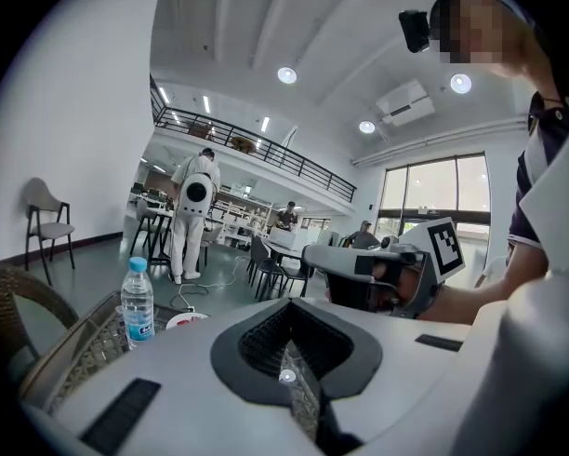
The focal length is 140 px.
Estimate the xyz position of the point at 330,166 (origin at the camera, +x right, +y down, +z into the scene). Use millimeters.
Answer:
(1772, -2411, 5053)

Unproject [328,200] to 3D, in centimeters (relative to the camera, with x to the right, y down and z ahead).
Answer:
(151.8, -95.2, 466.9)

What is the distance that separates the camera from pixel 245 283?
2.04 m

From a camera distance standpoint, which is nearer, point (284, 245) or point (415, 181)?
point (284, 245)

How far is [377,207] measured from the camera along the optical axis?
13.947ft

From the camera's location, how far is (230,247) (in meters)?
3.97

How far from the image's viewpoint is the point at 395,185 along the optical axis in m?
3.92

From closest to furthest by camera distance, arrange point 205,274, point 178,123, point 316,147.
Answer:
point 205,274, point 178,123, point 316,147

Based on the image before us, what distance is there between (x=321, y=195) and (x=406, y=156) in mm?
3149

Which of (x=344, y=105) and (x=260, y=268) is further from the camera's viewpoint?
(x=344, y=105)

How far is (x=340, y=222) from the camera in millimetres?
5534

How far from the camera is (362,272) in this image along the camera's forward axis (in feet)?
0.40

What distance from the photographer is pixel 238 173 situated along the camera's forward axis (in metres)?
4.28

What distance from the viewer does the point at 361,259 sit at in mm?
127

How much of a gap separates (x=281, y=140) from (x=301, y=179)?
3.06 metres

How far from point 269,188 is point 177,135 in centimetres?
340.3

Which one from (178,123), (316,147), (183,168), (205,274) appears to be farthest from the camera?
(316,147)

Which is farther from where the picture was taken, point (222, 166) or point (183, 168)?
point (222, 166)

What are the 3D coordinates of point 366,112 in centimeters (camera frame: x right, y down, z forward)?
(262.2, -376.8, 338.4)

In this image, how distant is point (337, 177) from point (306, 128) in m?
2.11

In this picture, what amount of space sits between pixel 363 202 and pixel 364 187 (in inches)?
25.14

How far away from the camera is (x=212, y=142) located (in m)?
3.24

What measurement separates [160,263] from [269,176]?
338.8cm
